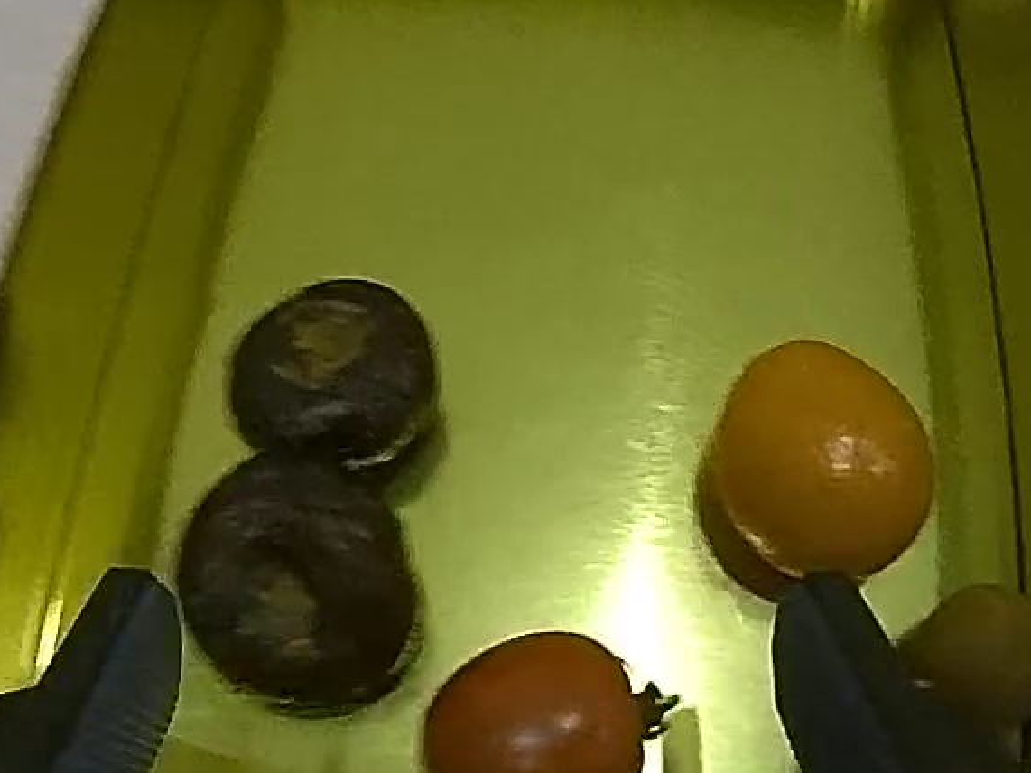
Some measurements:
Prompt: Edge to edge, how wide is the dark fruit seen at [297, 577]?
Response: 3.9 centimetres.

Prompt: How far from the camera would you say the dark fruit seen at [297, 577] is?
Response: 16.4 centimetres.

